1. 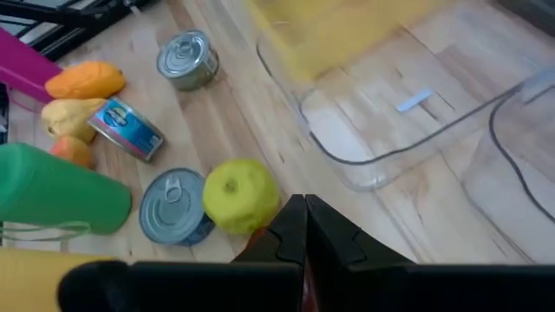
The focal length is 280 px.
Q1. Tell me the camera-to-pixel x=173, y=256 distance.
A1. Approx. 32.0 centimetres.

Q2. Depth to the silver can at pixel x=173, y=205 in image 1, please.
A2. Approx. 31.3 centimetres.

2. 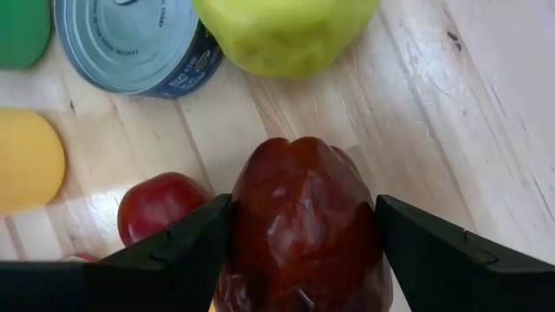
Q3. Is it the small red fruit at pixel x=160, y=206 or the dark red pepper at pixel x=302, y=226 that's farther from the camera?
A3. The small red fruit.

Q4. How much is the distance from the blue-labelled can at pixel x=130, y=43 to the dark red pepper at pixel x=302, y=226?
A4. Approx. 12.7 centimetres.

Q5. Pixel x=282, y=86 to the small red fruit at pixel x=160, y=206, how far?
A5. Approx. 8.8 centimetres.

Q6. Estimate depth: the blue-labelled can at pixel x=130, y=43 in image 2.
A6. Approx. 14.2 centimetres.

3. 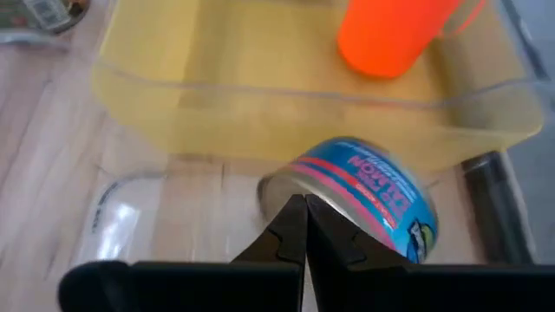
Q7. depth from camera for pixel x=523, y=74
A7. Approx. 17.3 centimetres.

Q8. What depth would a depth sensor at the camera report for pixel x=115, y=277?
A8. Approx. 3.6 centimetres.

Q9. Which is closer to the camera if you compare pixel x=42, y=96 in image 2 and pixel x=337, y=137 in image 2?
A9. Pixel x=337, y=137 in image 2.

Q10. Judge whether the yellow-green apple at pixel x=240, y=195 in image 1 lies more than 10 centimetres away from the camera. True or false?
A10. True.

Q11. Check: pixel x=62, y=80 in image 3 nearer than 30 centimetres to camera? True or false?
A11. True.

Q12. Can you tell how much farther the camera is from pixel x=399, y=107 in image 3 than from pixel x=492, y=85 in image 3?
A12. Approx. 4.9 centimetres.

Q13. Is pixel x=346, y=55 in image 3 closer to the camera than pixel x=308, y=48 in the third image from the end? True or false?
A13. True.

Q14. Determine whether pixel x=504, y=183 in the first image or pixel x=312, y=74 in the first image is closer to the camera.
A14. Pixel x=504, y=183 in the first image.

